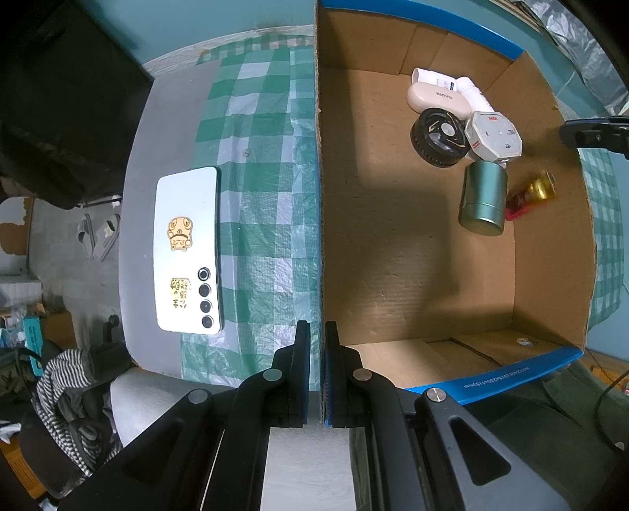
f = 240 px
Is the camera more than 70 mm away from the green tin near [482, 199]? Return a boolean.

True

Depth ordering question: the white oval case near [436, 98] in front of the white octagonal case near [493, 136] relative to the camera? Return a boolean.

False

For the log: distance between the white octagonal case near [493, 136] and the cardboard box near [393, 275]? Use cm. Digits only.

17

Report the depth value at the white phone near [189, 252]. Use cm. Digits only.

20

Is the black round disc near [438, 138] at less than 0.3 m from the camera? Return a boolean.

True

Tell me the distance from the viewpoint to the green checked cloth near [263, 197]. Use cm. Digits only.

21

